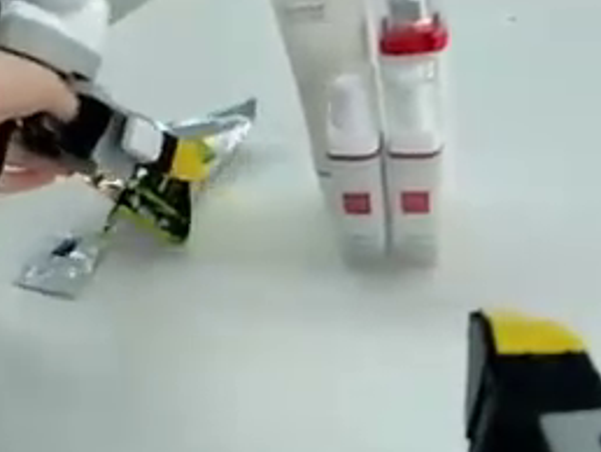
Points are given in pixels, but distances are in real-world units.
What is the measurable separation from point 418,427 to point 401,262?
10.7 centimetres

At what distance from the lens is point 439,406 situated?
0.221m

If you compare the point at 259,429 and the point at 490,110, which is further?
the point at 490,110

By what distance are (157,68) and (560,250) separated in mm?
535

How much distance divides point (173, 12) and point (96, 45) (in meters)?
0.630

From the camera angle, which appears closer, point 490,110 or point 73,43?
point 73,43

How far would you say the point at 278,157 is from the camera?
1.314 feet

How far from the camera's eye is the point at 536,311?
0.810 feet

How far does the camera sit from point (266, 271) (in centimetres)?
30.9

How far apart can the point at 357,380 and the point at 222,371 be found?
0.072 m

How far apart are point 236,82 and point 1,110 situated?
0.342 meters

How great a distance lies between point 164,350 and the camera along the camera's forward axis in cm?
27.2

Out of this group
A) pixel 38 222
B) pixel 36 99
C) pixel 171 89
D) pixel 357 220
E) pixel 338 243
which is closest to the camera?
pixel 36 99

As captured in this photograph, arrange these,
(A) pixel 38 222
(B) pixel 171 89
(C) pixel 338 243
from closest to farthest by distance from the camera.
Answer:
(C) pixel 338 243
(A) pixel 38 222
(B) pixel 171 89

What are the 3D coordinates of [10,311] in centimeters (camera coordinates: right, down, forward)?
(-20.0, 7.1, 30.5)

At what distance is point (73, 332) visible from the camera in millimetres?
288

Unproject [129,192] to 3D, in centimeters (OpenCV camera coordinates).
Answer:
(-11.5, -2.1, 31.7)

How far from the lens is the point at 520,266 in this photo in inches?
10.68

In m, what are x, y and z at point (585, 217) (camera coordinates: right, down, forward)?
(0.188, 0.007, 0.283)

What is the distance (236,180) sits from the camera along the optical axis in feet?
1.266

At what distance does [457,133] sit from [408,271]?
14.6cm

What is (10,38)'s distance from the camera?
0.695 ft

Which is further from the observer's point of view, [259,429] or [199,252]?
[199,252]
